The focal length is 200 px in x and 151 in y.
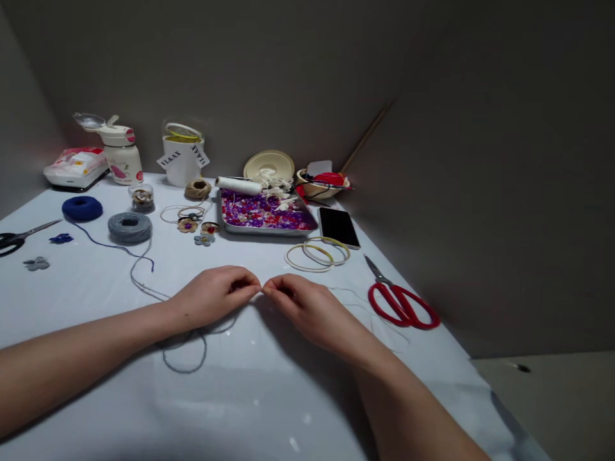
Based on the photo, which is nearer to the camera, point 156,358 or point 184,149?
point 156,358

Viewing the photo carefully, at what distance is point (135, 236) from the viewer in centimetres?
27.1

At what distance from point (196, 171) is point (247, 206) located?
20.3 cm

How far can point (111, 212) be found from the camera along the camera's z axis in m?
0.320

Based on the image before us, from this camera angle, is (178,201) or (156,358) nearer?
(156,358)

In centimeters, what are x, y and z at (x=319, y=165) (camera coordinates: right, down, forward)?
(3.1, -24.6, 65.6)

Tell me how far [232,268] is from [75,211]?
1.176ft

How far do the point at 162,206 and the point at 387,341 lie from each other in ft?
1.642

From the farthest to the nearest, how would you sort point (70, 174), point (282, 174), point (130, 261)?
point (282, 174)
point (70, 174)
point (130, 261)

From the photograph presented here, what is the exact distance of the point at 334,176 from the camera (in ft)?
1.994

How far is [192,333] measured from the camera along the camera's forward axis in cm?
22.8

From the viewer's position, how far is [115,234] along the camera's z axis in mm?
254

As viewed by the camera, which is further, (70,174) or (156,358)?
(70,174)

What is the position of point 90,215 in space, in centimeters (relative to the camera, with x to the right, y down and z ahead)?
(-41.1, -4.0, 27.5)

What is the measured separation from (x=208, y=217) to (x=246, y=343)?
1.022 ft

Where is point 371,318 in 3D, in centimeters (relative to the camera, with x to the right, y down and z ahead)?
(8.4, 17.1, 37.8)

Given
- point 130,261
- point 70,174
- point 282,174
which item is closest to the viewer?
point 130,261

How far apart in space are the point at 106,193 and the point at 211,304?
1.552 feet

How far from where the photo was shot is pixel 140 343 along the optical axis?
158 millimetres

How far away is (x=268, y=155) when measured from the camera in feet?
1.900

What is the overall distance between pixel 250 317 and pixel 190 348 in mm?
94

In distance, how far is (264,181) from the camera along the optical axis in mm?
540

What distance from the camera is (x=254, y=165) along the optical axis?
0.568m
